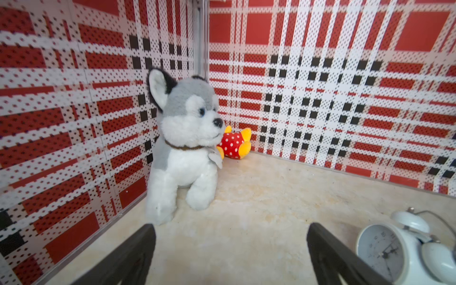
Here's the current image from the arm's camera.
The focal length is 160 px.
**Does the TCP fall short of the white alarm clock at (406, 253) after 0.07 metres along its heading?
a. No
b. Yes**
a

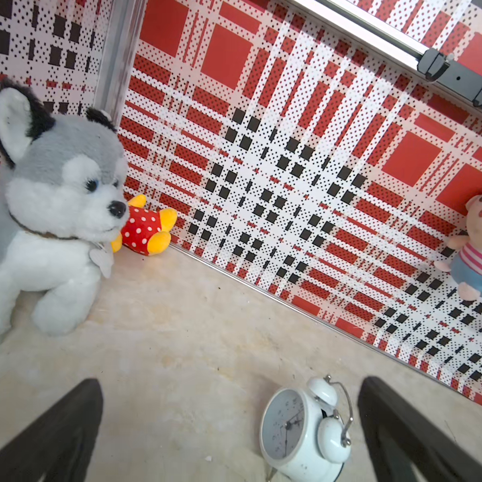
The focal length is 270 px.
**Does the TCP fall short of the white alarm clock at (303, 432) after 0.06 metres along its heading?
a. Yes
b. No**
a

